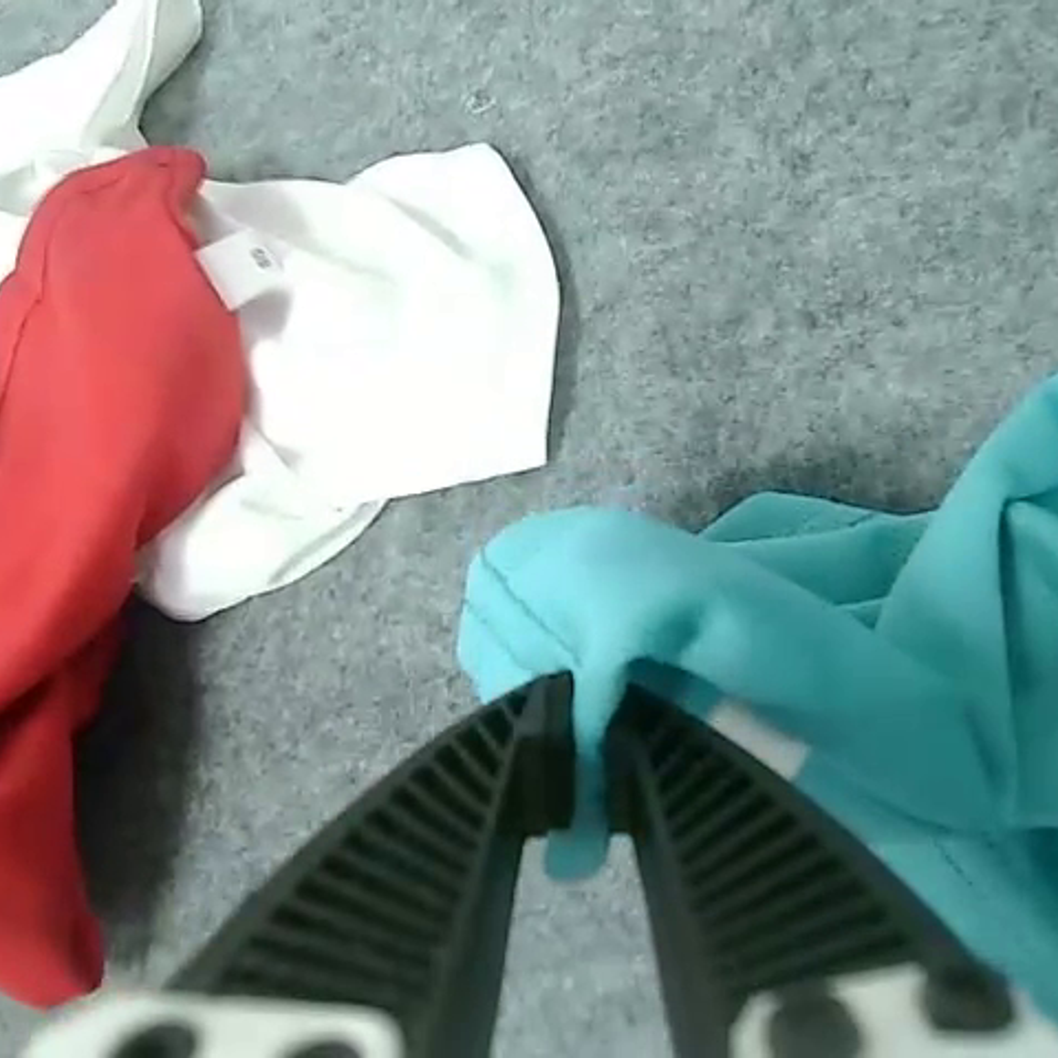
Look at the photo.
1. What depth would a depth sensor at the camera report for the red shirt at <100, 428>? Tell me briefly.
About 21.9 cm from the camera.
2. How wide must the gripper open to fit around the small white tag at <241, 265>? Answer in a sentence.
I'd put it at 1.6 cm.
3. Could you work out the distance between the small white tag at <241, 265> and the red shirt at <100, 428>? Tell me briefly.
Around 4.8 cm.
